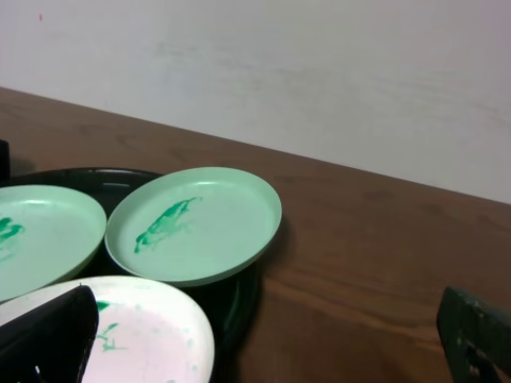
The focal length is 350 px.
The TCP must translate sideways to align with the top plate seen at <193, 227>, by 3 in to the left.
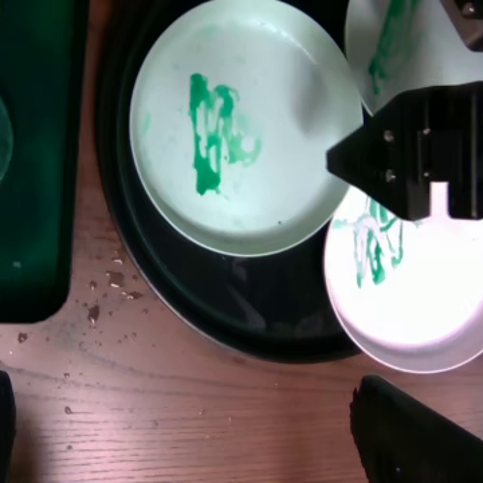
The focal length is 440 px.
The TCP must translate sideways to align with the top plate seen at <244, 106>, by 2 in to the right.
